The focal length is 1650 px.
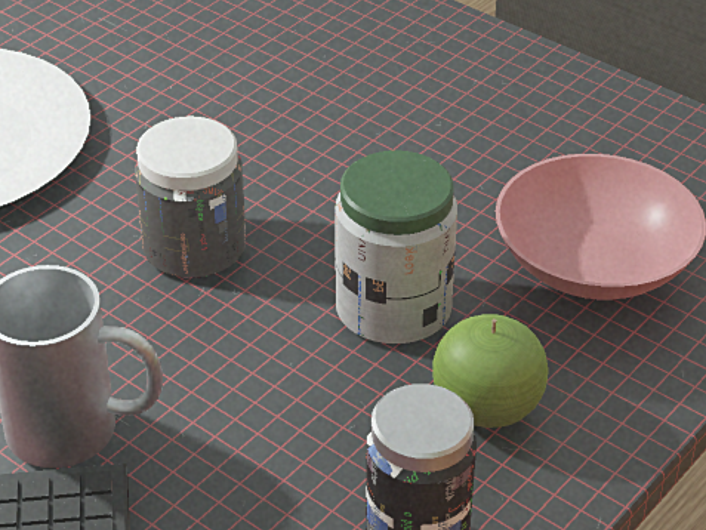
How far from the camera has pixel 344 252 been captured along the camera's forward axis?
1088 millimetres

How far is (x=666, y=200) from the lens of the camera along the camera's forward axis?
3.923 ft

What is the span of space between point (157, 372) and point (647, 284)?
0.34 m

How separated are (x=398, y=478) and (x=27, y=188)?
44.5 cm

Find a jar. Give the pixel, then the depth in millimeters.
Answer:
[419, 483], 908 millimeters

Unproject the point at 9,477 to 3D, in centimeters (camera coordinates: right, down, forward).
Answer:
(-21.2, 13.1, 101.4)

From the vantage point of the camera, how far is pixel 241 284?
3.835 feet

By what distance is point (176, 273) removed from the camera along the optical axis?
1.17 m

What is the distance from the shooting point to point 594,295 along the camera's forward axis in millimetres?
1122

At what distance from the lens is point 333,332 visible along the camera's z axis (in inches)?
44.60

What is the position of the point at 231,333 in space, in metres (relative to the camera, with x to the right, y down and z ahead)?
(-0.083, 0.047, 1.131)

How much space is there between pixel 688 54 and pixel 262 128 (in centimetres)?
137.4

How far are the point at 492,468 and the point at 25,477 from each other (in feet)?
0.95

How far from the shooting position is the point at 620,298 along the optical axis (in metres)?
1.13

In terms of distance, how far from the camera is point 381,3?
1446mm

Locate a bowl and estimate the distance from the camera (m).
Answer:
[600,225], 1.212 m
